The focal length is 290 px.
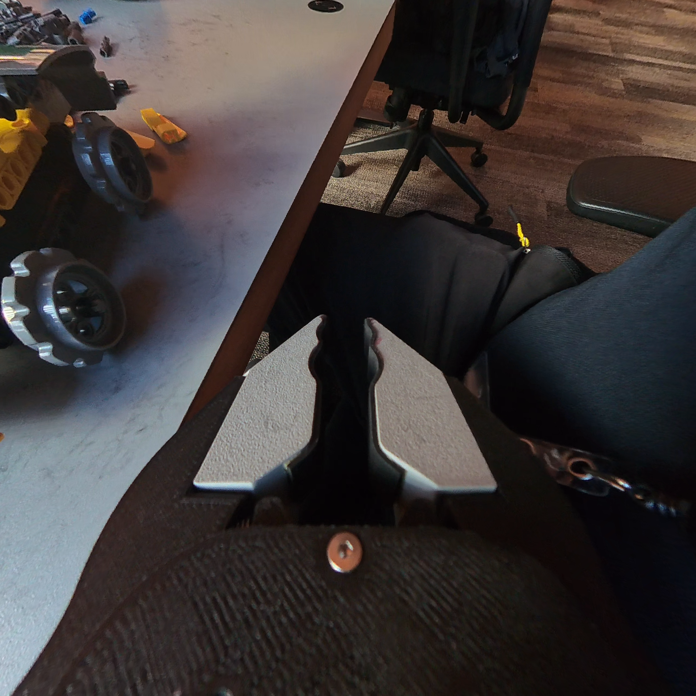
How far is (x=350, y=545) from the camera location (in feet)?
0.170

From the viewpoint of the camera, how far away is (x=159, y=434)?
103mm

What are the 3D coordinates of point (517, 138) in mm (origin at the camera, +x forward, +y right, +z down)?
(1413, 822, -1013)

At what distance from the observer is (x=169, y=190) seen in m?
0.161

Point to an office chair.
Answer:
(428, 113)

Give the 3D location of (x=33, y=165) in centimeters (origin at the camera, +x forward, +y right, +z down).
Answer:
(11.4, -12.3, -7.1)

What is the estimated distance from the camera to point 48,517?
0.091 meters

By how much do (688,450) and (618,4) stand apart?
4.071 m

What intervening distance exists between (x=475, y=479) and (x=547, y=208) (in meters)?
1.502

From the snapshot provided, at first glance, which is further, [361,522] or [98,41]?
[98,41]

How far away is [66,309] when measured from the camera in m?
0.094

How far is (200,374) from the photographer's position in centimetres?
11.4

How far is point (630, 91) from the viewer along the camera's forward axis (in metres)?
1.673

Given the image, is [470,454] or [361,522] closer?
[470,454]

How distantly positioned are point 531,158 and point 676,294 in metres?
1.671

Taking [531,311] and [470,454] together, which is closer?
[470,454]

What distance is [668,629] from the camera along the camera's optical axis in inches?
3.41

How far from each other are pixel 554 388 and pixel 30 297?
0.652 feet
